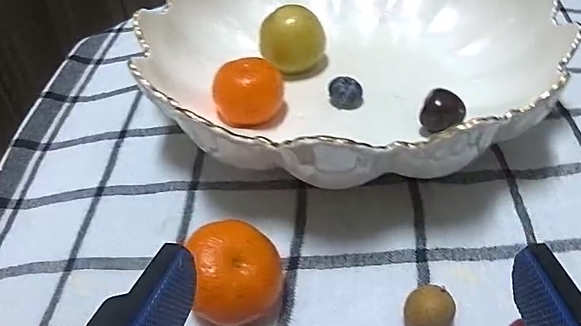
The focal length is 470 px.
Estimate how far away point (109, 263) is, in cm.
21.1
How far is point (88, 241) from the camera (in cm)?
22.2
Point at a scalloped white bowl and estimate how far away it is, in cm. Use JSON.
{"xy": [416, 19], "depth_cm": 38.2}
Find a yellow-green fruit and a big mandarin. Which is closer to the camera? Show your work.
Yellow-green fruit: at (293, 36), depth: about 30.7 cm
Big mandarin: at (238, 266), depth: about 17.8 cm
Compare the depths: 17.8 < 30.7
Answer: big mandarin
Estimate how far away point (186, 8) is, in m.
0.32
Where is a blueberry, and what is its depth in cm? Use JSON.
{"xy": [344, 88], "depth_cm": 29.3}
